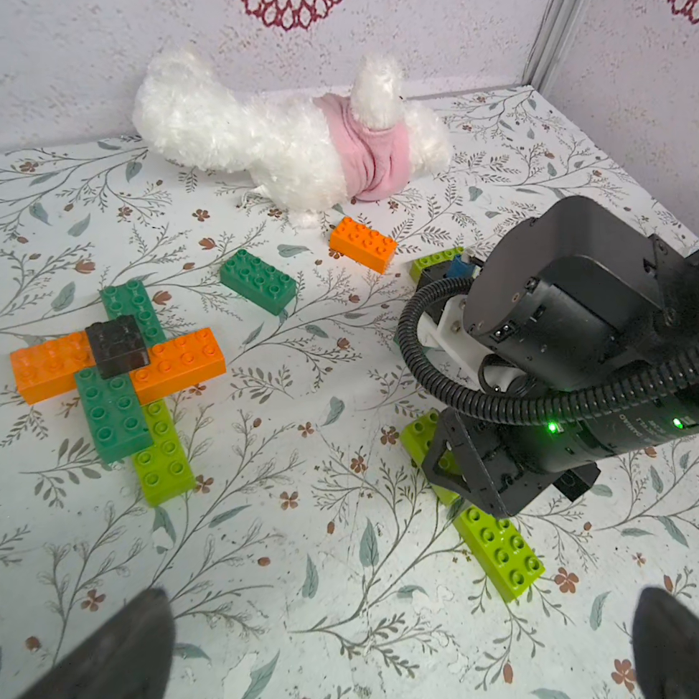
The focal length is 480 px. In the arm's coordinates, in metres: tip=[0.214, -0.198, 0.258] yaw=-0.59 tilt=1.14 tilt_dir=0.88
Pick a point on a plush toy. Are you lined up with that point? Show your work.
Plush toy: at (326, 151)
Spot straight below the gripper: (321, 698)
Offset right in the picture ≈ -0.043 m
Offset up in the picture ≈ 0.400 m
Picture right, in the arm's axes = (cos(yaw), sin(yaw)) = (cos(-0.59), sin(-0.59)) = (0.831, -0.556)
Picture up, in the arm's axes = (-sin(yaw), cos(yaw)) = (0.556, 0.831)
Move = offset right * picture right + offset up * picture up = -0.043 * (0.831, -0.556) + 0.400 * (0.556, 0.831) = (0.187, 0.356) m
New position = tip + move = (0.214, -0.198) + (0.187, 0.356) = (0.401, 0.158) m
Distance to move = sqrt(0.187^2 + 0.356^2) = 0.402 m
Lined up (within 0.02 m)? 0.402 >= 0.02, so no
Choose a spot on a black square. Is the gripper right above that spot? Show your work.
Black square: at (115, 336)
Spot straight below the gripper: (321, 698)
Offset right in the picture ≈ -0.168 m
Offset up in the picture ≈ 0.195 m
Picture right, in the arm's axes = (cos(yaw), sin(yaw)) = (cos(-0.59), sin(-0.59)) = (0.831, -0.556)
Picture up, in the arm's axes = (-sin(yaw), cos(yaw)) = (0.556, 0.831)
Move = offset right * picture right + offset up * picture up = -0.168 * (0.831, -0.556) + 0.195 * (0.556, 0.831) = (-0.031, 0.255) m
New position = tip + move = (0.214, -0.198) + (-0.031, 0.255) = (0.183, 0.057) m
Distance to move = sqrt((-0.031)^2 + 0.255^2) = 0.257 m
Lined up (within 0.02 m)? 0.257 >= 0.02, so no
